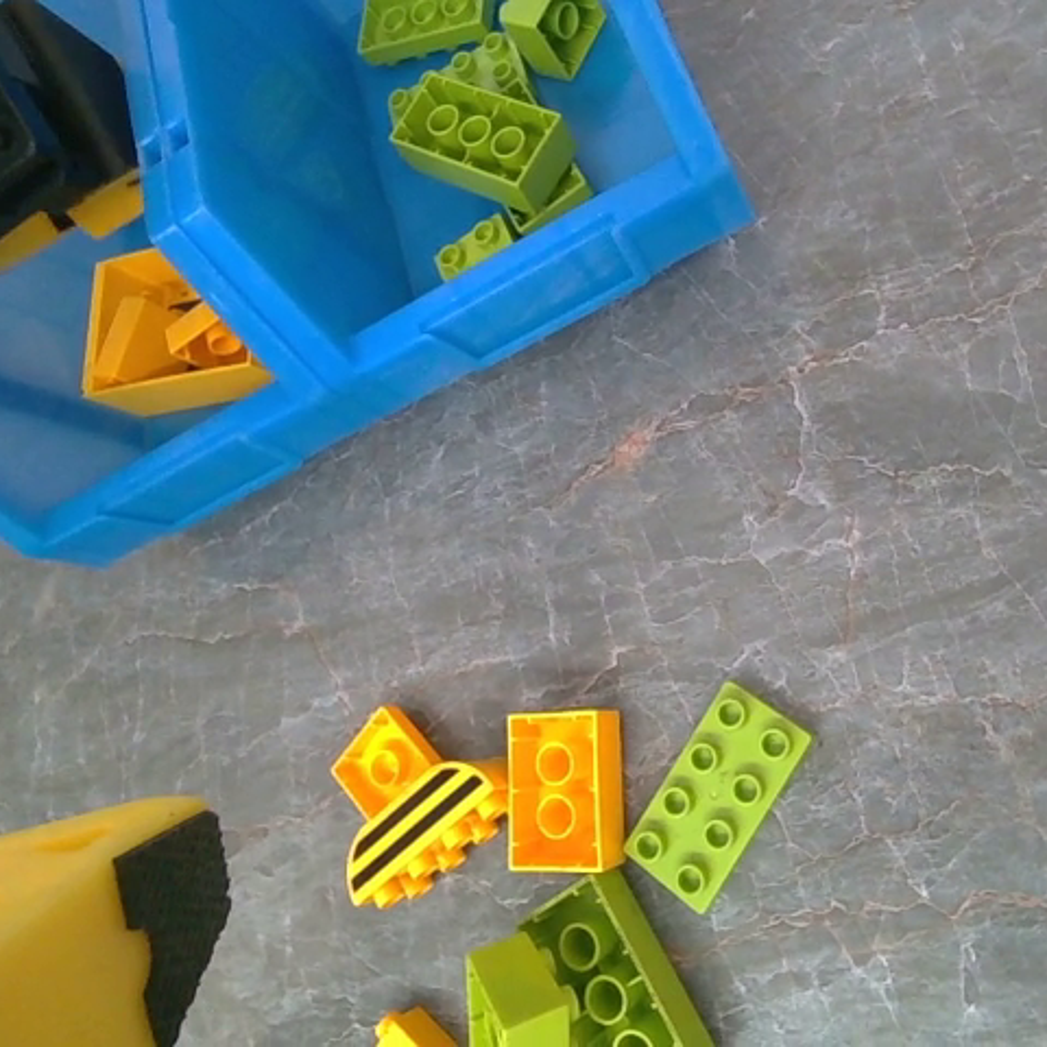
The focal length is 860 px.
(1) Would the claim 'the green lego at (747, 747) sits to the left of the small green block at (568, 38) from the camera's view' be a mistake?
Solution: Yes
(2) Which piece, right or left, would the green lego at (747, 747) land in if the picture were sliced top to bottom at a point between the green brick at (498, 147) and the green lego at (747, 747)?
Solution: Right
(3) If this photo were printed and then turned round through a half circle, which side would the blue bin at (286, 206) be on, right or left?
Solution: Right
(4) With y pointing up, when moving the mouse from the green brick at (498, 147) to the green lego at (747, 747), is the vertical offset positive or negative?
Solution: Negative
